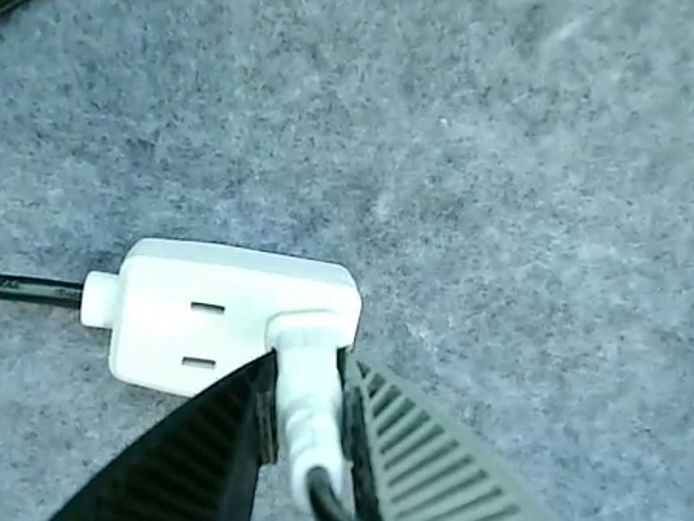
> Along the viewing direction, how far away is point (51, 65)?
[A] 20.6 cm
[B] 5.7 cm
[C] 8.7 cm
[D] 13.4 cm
D
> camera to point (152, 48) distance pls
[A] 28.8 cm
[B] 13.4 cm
B
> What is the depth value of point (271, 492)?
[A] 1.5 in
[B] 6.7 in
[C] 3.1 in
B
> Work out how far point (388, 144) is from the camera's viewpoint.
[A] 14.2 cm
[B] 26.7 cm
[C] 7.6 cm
A
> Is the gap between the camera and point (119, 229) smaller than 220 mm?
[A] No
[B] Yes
B
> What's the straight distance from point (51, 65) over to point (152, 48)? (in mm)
20 mm
